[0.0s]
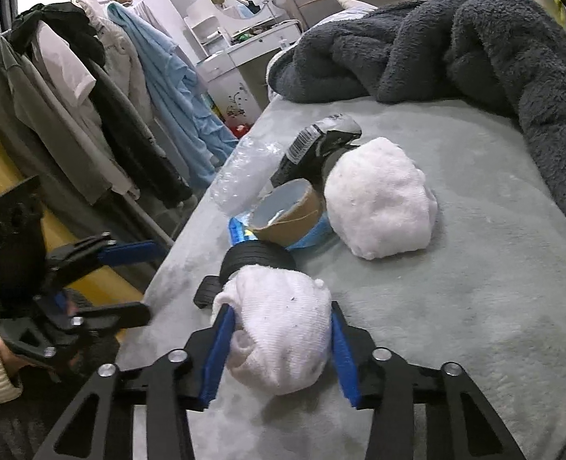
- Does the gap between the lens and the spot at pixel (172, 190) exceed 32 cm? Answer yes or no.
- Yes.
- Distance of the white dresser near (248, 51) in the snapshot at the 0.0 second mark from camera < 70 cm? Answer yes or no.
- No.
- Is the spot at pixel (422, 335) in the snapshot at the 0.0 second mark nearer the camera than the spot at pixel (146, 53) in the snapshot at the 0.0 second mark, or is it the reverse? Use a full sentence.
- Between the spot at pixel (422, 335) in the snapshot at the 0.0 second mark and the spot at pixel (146, 53) in the snapshot at the 0.0 second mark, the one that comes first in depth is the spot at pixel (422, 335) in the snapshot at the 0.0 second mark.
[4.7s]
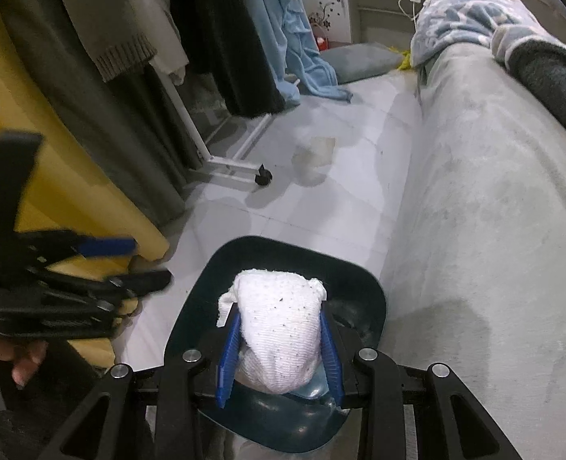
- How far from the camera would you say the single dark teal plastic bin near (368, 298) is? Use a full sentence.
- The scene depth at the single dark teal plastic bin near (368, 298) is 26.7 cm.
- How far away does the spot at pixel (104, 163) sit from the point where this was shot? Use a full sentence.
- Seen from the camera, the spot at pixel (104, 163) lies at a depth of 44.6 cm.
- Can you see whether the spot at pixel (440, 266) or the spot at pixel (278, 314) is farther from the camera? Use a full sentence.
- Between the spot at pixel (440, 266) and the spot at pixel (278, 314), the one lying at greater depth is the spot at pixel (440, 266).
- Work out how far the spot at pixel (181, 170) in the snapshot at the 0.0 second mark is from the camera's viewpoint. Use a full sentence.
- Relative to the camera, the spot at pixel (181, 170) in the snapshot at the 0.0 second mark sits at a depth of 118.9 cm.
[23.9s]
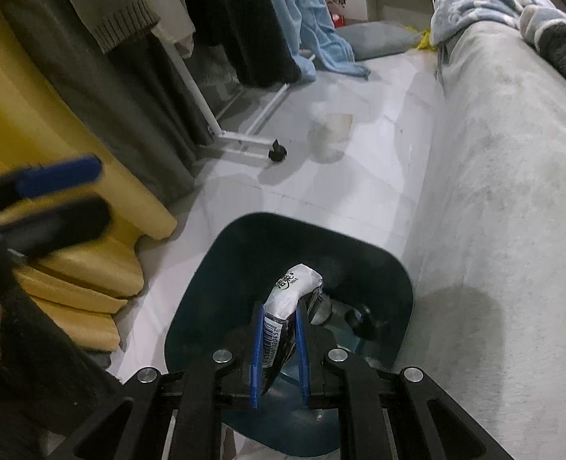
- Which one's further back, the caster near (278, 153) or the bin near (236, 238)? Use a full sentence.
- Of the caster near (278, 153) and the bin near (236, 238), the more distant from the viewpoint is the caster.
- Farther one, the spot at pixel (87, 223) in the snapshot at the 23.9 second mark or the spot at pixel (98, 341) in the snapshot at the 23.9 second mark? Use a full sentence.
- Of the spot at pixel (87, 223) in the snapshot at the 23.9 second mark and the spot at pixel (98, 341) in the snapshot at the 23.9 second mark, the more remote from the camera is the spot at pixel (98, 341) in the snapshot at the 23.9 second mark.
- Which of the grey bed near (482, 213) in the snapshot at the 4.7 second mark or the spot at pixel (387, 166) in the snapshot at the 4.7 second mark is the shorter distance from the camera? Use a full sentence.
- Between the spot at pixel (387, 166) in the snapshot at the 4.7 second mark and the grey bed near (482, 213) in the snapshot at the 4.7 second mark, the nearer to the camera turns out to be the grey bed near (482, 213) in the snapshot at the 4.7 second mark.
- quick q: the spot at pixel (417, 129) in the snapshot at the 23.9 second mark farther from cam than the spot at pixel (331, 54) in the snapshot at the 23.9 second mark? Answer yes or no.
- No.
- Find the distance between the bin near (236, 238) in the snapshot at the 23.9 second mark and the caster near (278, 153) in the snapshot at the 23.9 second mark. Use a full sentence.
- In the real scene, the bin near (236, 238) in the snapshot at the 23.9 second mark and the caster near (278, 153) in the snapshot at the 23.9 second mark are separated by 41.9 cm, point to point.
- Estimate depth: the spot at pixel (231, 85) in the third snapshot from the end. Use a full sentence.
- The photo places the spot at pixel (231, 85) in the third snapshot from the end at a depth of 148.2 cm.
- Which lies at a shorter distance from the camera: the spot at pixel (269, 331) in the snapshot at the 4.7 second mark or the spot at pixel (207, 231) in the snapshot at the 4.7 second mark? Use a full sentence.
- The nearer to the camera, of the spot at pixel (269, 331) in the snapshot at the 4.7 second mark and the spot at pixel (207, 231) in the snapshot at the 4.7 second mark, is the spot at pixel (269, 331) in the snapshot at the 4.7 second mark.
